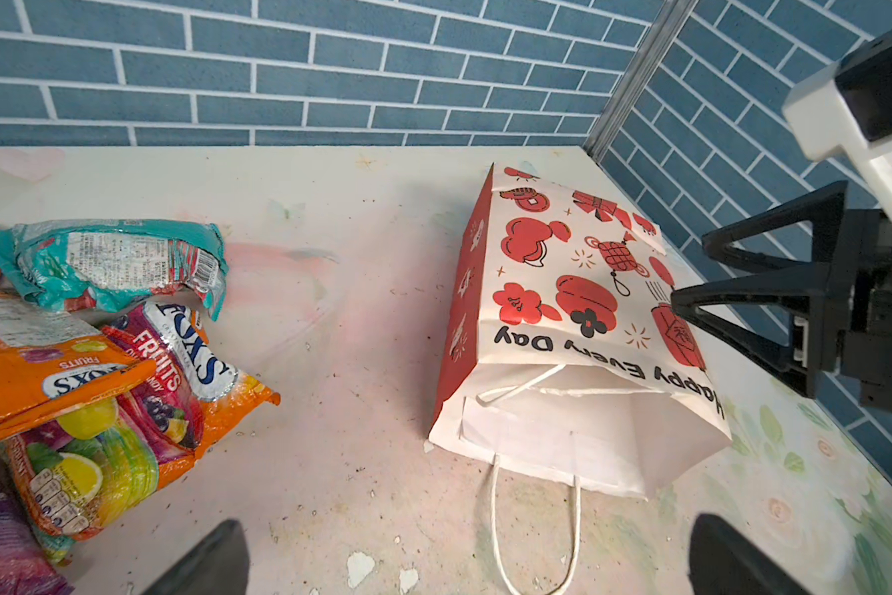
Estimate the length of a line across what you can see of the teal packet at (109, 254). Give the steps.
Physical span ≈ 6.8 cm
Edge pixels: (106, 310), (111, 220)
Span in pixels = √((111 − 106)² + (310 − 220)²) = 90 px
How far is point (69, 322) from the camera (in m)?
0.305
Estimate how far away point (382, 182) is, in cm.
59.2
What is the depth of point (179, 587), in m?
0.071
